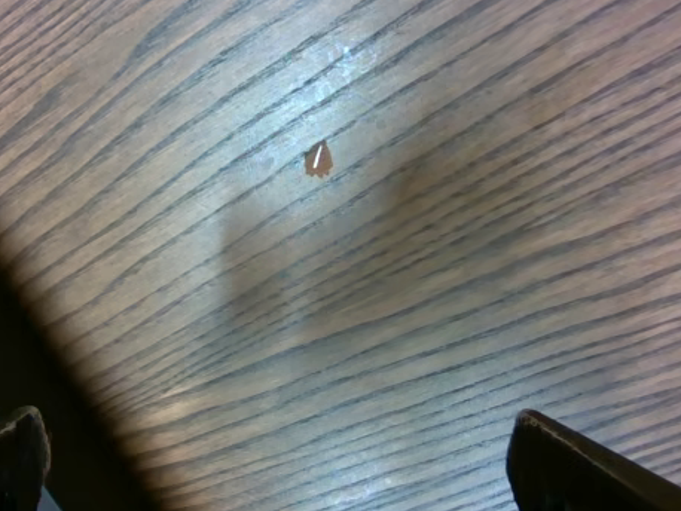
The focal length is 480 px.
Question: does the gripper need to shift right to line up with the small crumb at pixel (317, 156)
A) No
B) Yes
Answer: B

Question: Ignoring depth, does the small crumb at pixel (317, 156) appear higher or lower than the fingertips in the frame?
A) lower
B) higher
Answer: B

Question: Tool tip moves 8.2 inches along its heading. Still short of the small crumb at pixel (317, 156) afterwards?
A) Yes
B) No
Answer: B

